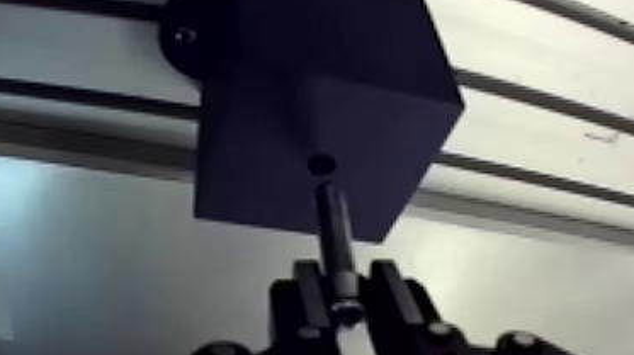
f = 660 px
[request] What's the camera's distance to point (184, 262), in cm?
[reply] 35.4
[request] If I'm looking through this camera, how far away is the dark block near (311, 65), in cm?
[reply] 19.4
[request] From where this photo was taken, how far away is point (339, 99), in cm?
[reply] 19.8
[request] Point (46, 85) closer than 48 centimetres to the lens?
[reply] yes
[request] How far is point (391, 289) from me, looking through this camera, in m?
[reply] 0.160
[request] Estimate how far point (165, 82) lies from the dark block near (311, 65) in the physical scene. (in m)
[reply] 0.102
